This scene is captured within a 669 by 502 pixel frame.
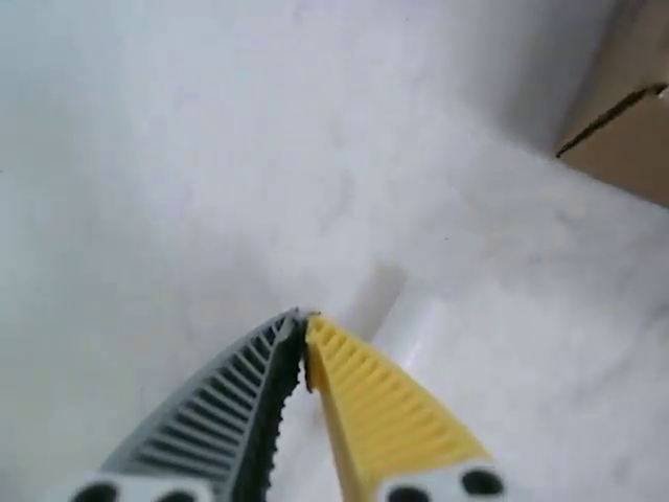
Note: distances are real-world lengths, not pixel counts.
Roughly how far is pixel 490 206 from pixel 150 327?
0.120 metres

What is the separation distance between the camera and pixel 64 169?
16.8 centimetres

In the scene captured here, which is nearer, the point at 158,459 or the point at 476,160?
the point at 158,459

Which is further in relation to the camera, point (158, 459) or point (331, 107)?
point (331, 107)

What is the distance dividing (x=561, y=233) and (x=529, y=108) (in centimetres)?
4.3

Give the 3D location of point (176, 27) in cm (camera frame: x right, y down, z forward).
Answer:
(-5.7, -8.1, 17.0)

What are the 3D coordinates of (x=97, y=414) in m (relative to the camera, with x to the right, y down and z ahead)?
(-0.079, 0.053, 0.157)

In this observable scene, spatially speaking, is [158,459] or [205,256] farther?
[205,256]

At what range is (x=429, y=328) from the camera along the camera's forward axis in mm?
153

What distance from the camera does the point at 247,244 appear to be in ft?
0.522

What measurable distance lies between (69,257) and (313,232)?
85 millimetres

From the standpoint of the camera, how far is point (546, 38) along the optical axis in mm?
158

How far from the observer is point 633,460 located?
0.468ft

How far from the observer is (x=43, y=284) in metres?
0.165

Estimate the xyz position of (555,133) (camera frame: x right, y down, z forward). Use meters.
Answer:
(0.072, -0.040, 0.156)

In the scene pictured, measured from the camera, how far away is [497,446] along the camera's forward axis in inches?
5.82

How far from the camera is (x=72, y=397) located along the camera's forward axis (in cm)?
15.9

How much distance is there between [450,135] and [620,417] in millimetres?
103

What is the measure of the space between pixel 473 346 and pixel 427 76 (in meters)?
0.091

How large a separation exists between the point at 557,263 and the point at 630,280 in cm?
2.3

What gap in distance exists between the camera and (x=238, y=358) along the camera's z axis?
111mm
